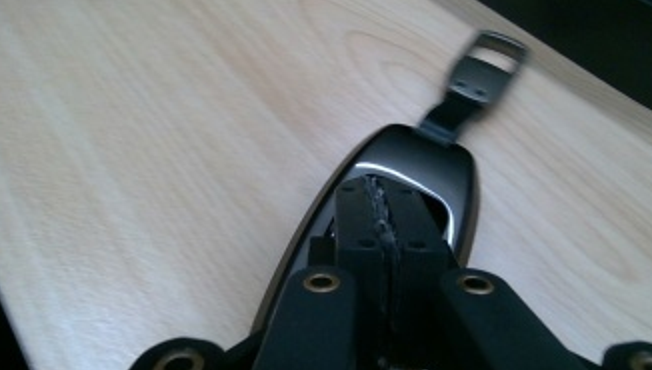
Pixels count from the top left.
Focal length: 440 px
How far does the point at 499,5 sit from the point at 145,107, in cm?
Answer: 14.0
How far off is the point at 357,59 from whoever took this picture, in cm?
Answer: 16.2
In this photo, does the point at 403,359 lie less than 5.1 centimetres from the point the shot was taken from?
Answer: no
